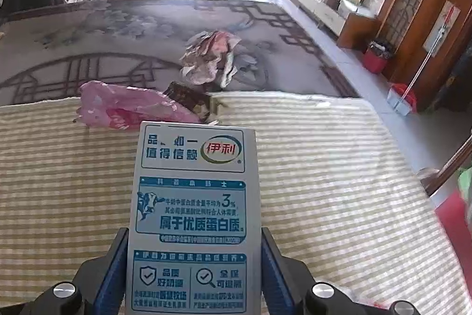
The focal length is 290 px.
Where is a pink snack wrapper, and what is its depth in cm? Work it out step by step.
Position in the image: (119, 107)
Opposite edges: (80, 102), (196, 114)
Size in the image = sqrt((196 - 80)^2 + (114 - 102)^2) = 117 px
True size: about 12.6 cm
Distance from the camera = focal length * true size / size in the image = 290 * 12.6 / 117 = 31.2 cm
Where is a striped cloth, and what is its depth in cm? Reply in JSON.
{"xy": [10, 196], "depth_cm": 24.9}
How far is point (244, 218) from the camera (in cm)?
10.9
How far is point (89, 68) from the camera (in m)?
0.386
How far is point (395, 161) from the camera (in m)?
0.353
